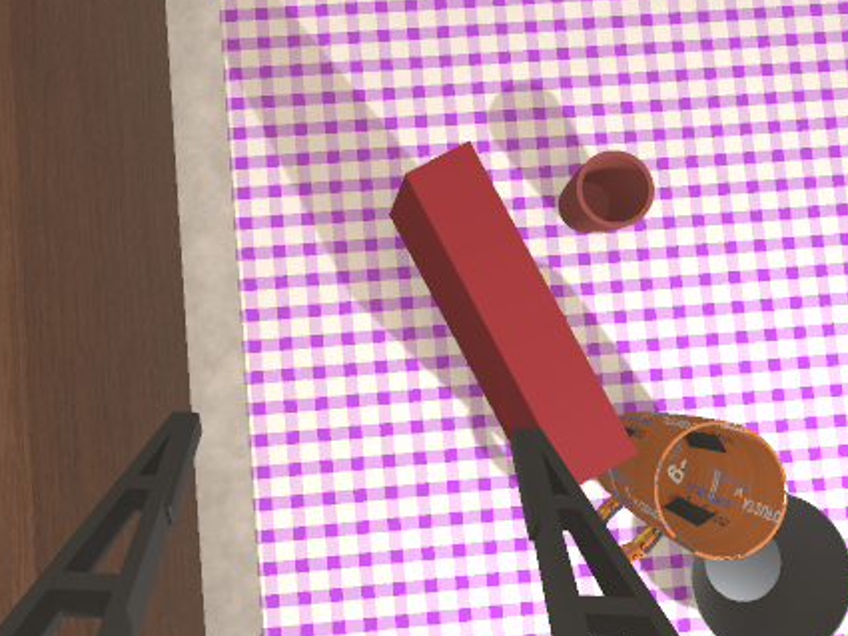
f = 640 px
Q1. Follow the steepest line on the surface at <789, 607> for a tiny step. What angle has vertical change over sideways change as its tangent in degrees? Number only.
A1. 48

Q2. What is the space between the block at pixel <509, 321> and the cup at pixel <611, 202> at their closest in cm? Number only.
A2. 6.3

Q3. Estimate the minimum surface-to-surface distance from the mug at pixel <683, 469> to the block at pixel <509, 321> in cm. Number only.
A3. 1.8

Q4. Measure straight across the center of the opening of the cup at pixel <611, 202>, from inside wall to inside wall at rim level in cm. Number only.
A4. 4.3

